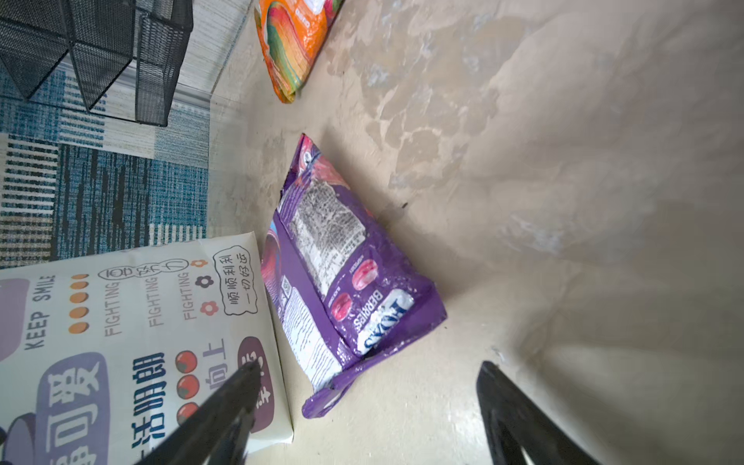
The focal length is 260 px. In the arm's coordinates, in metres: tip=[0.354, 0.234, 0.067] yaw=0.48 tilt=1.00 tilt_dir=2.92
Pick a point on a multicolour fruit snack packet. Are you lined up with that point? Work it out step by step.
Multicolour fruit snack packet: at (355, 302)
Spot straight below the gripper: (444, 348)
Error right in the image ≈ -0.035 m
Error up in the image ≈ 0.019 m
Image right, in the arm's axes = (cos(yaw), sin(yaw)) = (cos(0.48), sin(0.48)) = (0.887, 0.462)
Image up, in the arm's axes = (-sin(yaw), cos(yaw)) = (-0.462, 0.887)
Move = error right * image right + error up * image up = -0.035 * (0.887, 0.462) + 0.019 * (-0.462, 0.887) = (-0.040, 0.001) m
New position = tip + move = (0.354, 0.234) + (-0.040, 0.001) = (0.314, 0.235) m
Length of the move = sqrt((-0.040)^2 + 0.001^2) = 0.040 m
Lined up (within 0.02 m)? 0.040 >= 0.02, so no
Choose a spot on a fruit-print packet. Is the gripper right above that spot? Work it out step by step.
Fruit-print packet: at (130, 330)
Spot straight below the gripper: (444, 348)
Error right in the image ≈ -0.178 m
Error up in the image ≈ -0.006 m (as if seen from straight overhead; perspective puts the point's pixel above the landing spot)
Image right, in the arm's axes = (cos(yaw), sin(yaw)) = (cos(0.48), sin(0.48)) = (0.887, 0.462)
Image up, in the arm's axes = (-sin(yaw), cos(yaw)) = (-0.462, 0.887)
Move = error right * image right + error up * image up = -0.178 * (0.887, 0.462) + (-0.006) * (-0.462, 0.887) = (-0.155, -0.088) m
New position = tip + move = (0.354, 0.234) + (-0.155, -0.088) = (0.199, 0.146) m
Length of the move = sqrt((-0.155)^2 + (-0.088)^2) = 0.178 m
Lined up (within 0.02 m)? 0.178 >= 0.02, so no
